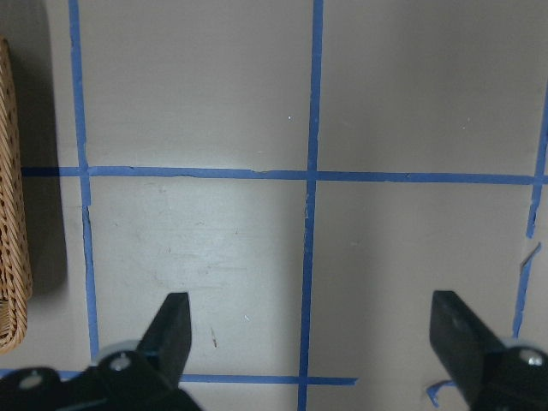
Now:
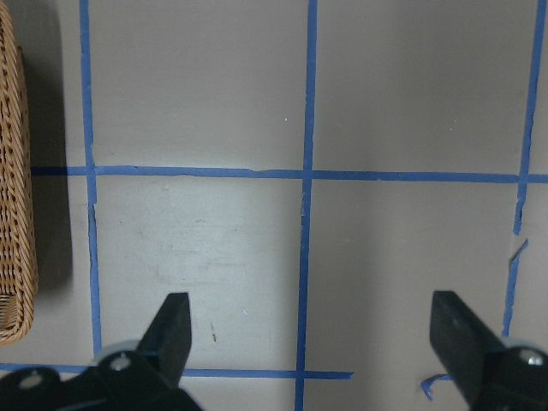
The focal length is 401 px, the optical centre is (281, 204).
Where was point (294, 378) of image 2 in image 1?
[297, 384]
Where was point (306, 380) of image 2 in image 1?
[308, 386]
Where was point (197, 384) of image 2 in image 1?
[197, 389]
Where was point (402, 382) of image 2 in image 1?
[407, 387]
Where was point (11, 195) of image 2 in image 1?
[0, 200]
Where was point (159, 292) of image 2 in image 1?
[158, 297]
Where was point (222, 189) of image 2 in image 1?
[222, 191]
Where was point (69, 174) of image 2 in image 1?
[62, 175]
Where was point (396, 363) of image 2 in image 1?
[402, 369]
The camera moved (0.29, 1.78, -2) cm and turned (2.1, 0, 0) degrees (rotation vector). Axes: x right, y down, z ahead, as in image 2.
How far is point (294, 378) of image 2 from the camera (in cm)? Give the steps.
Match in image 1: (297, 384)
Lens distortion: small
Corrected for the turn = (297, 384) rotated by (-2.1, 0, 0) degrees = (297, 402)
Shift in y = 402 - 378 = 24 px
Pixels from centre = 402 - 204 = 198 px
Depth = (focal length * move down - pixels from centre * move ahead) / shift = (401 * 1.78 - 198 * (-2)) / 24 = (713.78 - (-396)) / 24 = 1109.78 / 24 = 46.2 cm
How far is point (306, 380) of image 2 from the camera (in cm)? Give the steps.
Match in image 1: (308, 386)
Lens distortion: small
Corrected for the turn = (308, 386) rotated by (-2.1, 0, 0) degrees = (308, 404)
Shift in y = 404 - 380 = 24 px
Pixels from centre = 404 - 204 = 200 px
Depth = (focal length * move down - pixels from centre * move ahead) / shift = (401 * 1.78 - 200 * (-2)) / 24 = (713.78 - (-400)) / 24 = 1113.78 / 24 = 46.4 cm
